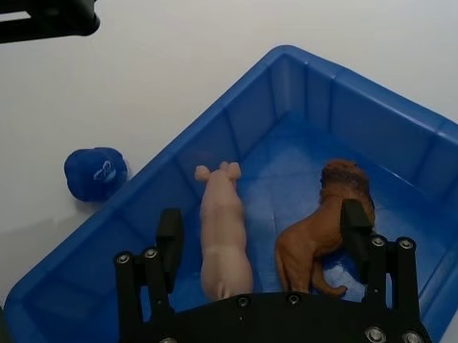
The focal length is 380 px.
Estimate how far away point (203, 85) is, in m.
0.37
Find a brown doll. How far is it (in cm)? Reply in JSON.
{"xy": [313, 237], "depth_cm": 24.1}
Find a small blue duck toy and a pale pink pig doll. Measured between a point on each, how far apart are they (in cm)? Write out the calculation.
Small blue duck toy: pixel (95, 171), depth ≈ 28.1 cm
Pale pink pig doll: pixel (226, 269), depth ≈ 21.9 cm
Difference across the image ≈ 11.2 cm
Depth difference = 28.1 - 21.9 = 6.2 cm
Distance = sqrt(difference across the image^2 + depth difference^2) = sqrt(11.2^2 + 6.2^2) = 12.8 cm
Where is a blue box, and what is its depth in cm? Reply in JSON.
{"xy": [447, 190], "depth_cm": 25.7}
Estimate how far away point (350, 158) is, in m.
0.30
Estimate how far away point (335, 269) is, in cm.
25.5
